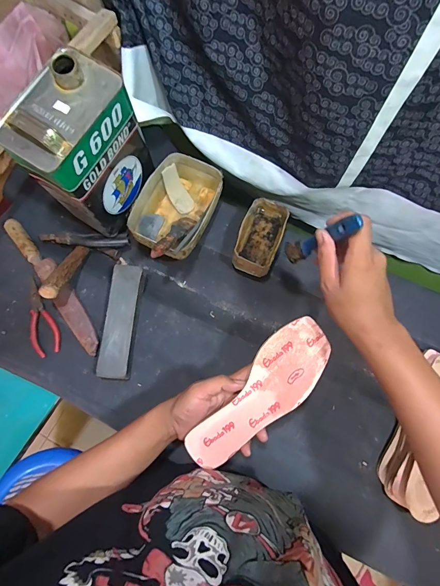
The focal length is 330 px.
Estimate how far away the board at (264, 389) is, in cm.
44.6
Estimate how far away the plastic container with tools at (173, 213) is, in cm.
61.1
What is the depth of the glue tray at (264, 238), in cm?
60.5
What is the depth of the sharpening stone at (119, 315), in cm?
58.5
